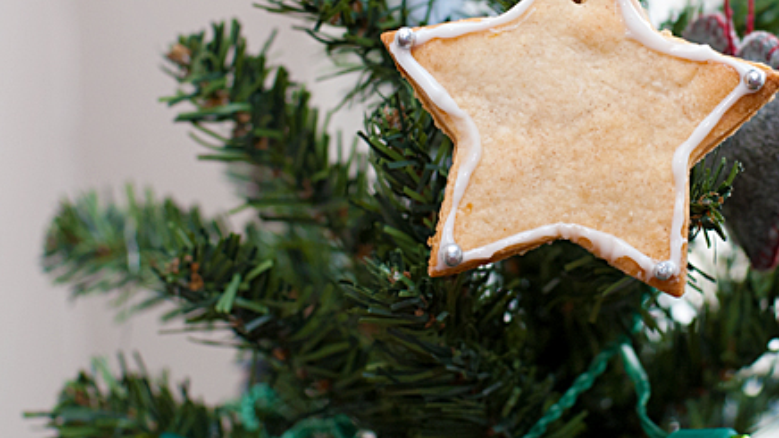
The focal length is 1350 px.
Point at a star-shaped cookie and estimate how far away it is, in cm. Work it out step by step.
Location: (576, 120)
Edges: (426, 106), (765, 102)
Apparent span = √((765 − 426)² + (106 − 102)²) = 339 px
True span ≈ 6.6 cm
Depth = focal length × true span ÷ apparent span = 1350 × 6.6 ÷ 339 = 26.3 cm
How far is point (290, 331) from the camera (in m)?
0.308
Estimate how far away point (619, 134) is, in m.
0.264
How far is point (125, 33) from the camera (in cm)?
52.9
